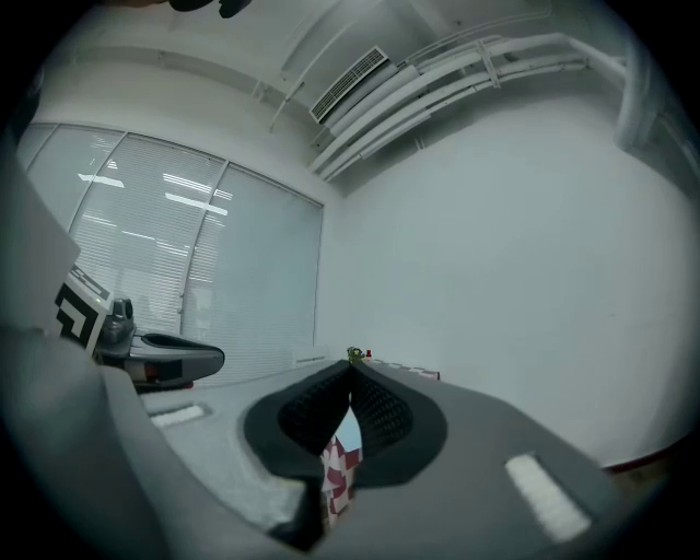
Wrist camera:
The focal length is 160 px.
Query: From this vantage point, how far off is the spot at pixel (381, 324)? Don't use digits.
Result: One hundred twenty-nine centimetres
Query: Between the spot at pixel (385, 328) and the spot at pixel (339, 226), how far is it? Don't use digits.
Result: One hundred thirty centimetres
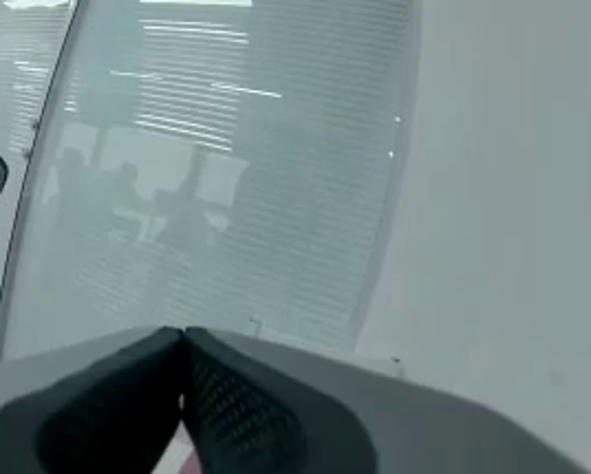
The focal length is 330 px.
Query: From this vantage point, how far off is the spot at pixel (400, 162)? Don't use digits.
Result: Eighty centimetres
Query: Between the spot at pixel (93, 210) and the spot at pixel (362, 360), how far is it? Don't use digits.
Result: Eighty-three centimetres
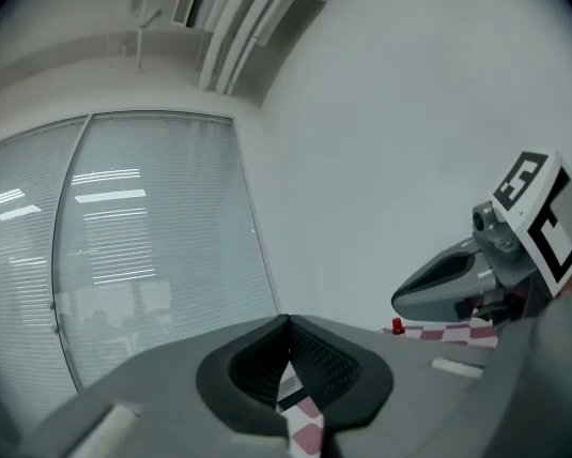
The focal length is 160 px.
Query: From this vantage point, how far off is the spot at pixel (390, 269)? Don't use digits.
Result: Fifty-six centimetres
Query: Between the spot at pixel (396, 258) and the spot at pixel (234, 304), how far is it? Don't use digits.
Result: Seventy-three centimetres
